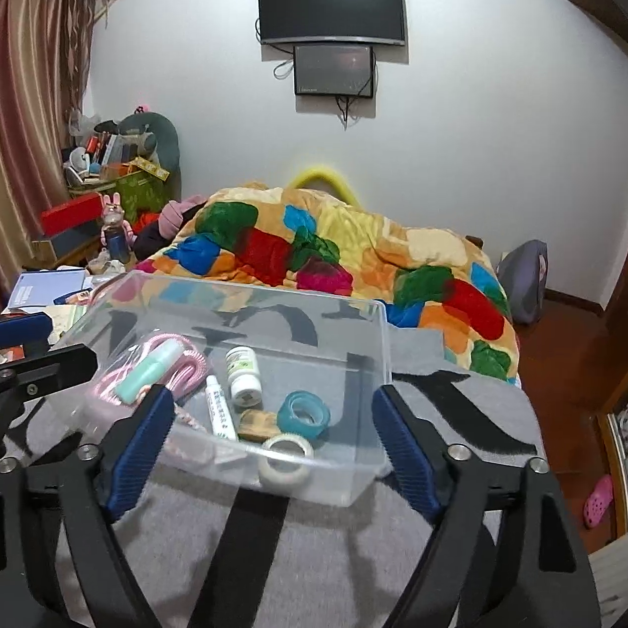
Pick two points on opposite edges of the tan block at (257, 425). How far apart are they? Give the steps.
Physical span ≈ 3.2 cm
Edges: (238, 423), (279, 429)
Span in the image = √((279 - 238)² + (429 - 423)²) = 41 px
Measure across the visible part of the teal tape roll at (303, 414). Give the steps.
Physical span ≈ 3.9 cm
Edges: (280, 407), (329, 423)
Span in the image = √((329 - 280)² + (423 - 407)²) = 52 px
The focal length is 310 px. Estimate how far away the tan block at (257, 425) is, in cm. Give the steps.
Depth = focal length × physical span / span in the image = 310 × 3.2 / 41 = 24.2 cm
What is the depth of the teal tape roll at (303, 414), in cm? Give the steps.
Depth = focal length × physical span / span in the image = 310 × 3.9 / 52 = 23.2 cm
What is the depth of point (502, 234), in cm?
134.1
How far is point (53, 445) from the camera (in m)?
0.207
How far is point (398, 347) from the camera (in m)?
0.452
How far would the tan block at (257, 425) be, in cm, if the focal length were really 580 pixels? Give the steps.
Depth = focal length × physical span / span in the image = 580 × 3.2 / 41 = 45.3 cm
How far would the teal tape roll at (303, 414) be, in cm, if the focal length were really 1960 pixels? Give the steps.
Depth = focal length × physical span / span in the image = 1960 × 3.9 / 52 = 147.0 cm
